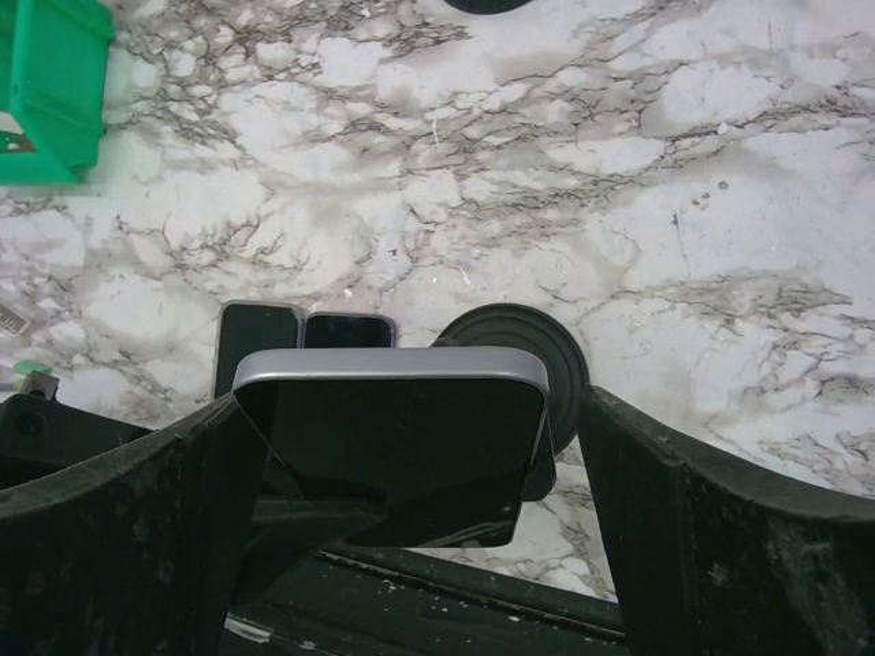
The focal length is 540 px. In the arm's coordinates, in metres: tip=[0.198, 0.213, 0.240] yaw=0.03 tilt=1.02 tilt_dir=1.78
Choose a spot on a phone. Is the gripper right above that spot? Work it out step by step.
Phone: at (326, 328)
Going straight down, the gripper lands at: (420, 402)
Offset right in the picture ~ -0.148 m
Offset up in the picture ~ 0.055 m
Picture right, in the arm's axes = (cos(yaw), sin(yaw)) = (cos(0.03), sin(0.03)) = (1.000, 0.030)
Picture up, in the arm's axes = (-sin(yaw), cos(yaw)) = (-0.030, 1.000)
Move = offset right * picture right + offset up * picture up = -0.148 * (1.000, 0.030) + 0.055 * (-0.030, 1.000) = (-0.150, 0.051) m
Goal = tip + move = (0.198, 0.213) + (-0.150, 0.051) = (0.048, 0.264) m
Distance to move = sqrt((-0.150)**2 + 0.051**2) = 0.158 m
Lined up (within 0.02 m)? 0.158 >= 0.02, so no
